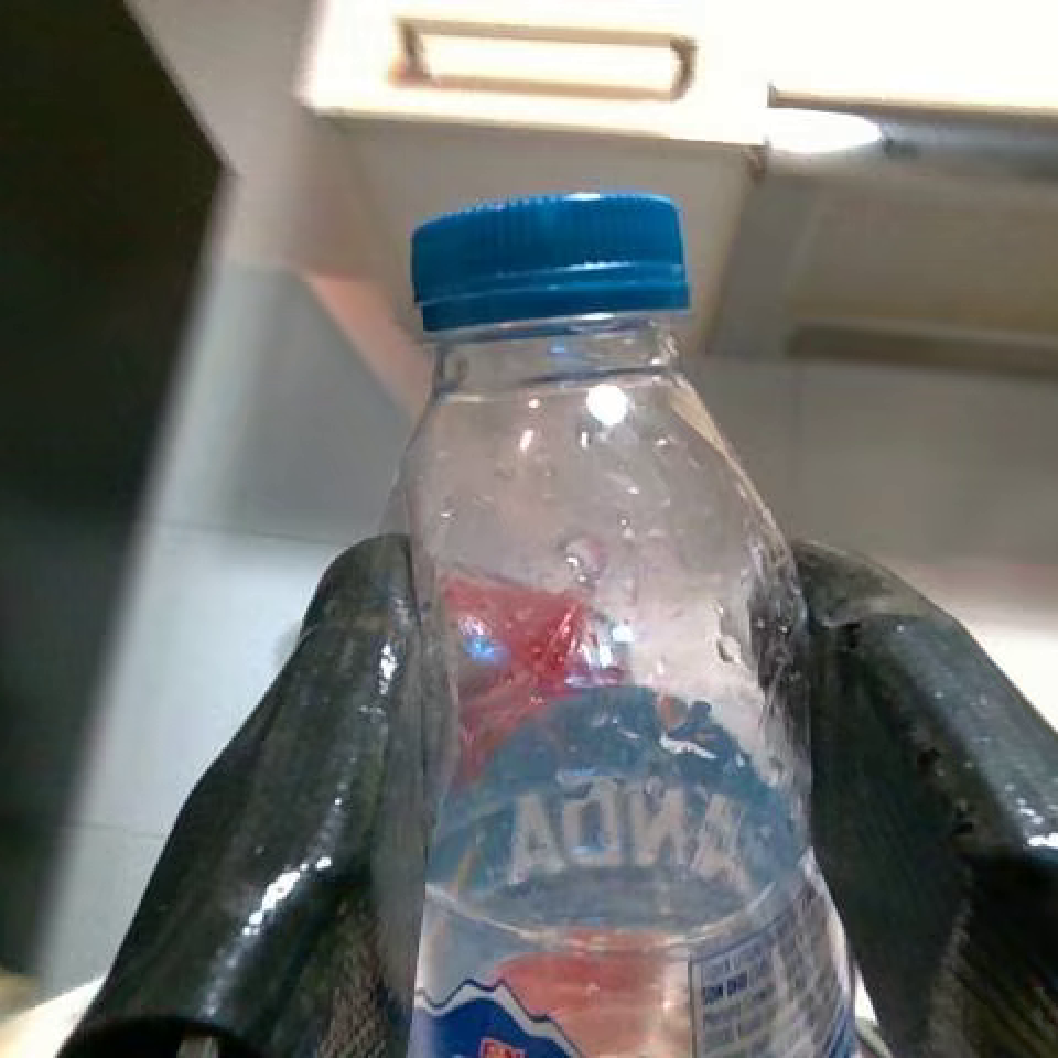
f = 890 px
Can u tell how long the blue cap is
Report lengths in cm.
2.7

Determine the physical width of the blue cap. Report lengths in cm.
1.1

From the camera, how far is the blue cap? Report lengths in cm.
8.1

